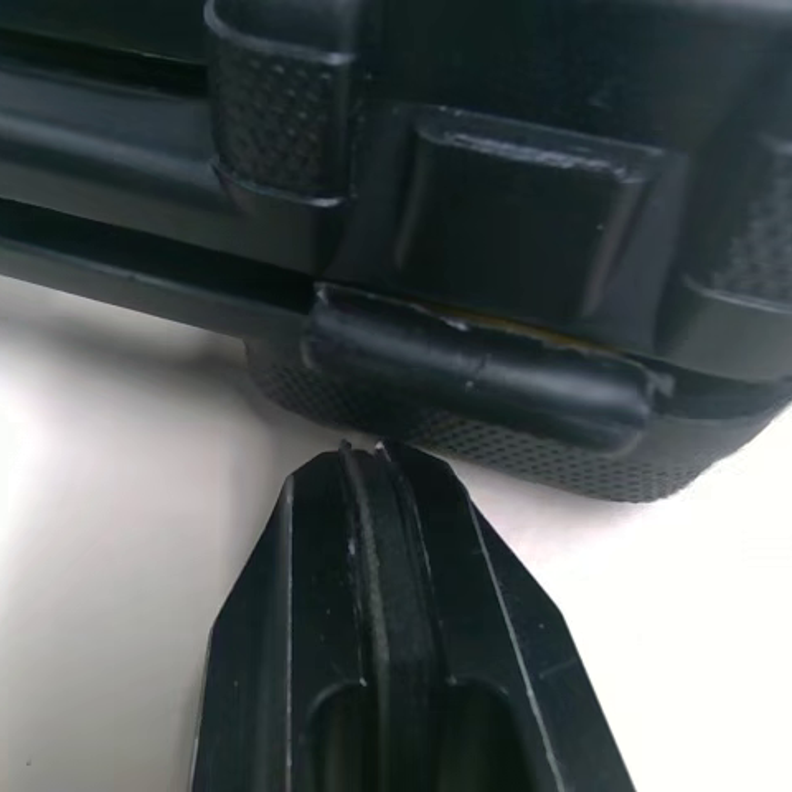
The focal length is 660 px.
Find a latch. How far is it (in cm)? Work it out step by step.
Pixel: (477, 377)
Endpoints: (304, 327), (651, 415)
Apparent size = √((651 − 304)² + (415 − 327)²) = 358 px
True size ≈ 3.6 cm
Depth = focal length × true size / apparent size = 660 × 3.6 / 358 = 6.6 cm
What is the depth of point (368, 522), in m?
0.068
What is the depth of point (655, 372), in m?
0.066
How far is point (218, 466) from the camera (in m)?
0.104
